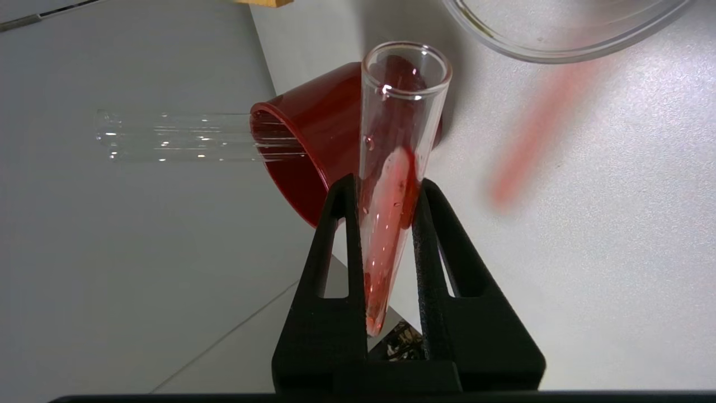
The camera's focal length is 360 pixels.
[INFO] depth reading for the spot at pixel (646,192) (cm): 15
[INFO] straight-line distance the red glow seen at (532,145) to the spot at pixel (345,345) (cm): 15
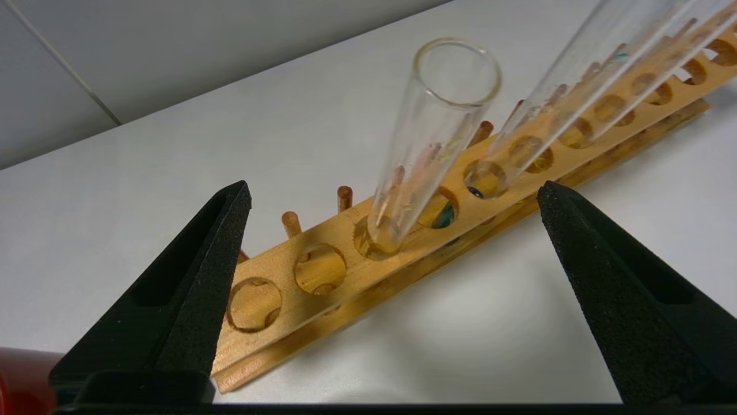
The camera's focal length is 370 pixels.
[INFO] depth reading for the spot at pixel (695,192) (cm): 28
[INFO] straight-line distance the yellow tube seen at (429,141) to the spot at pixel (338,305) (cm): 9
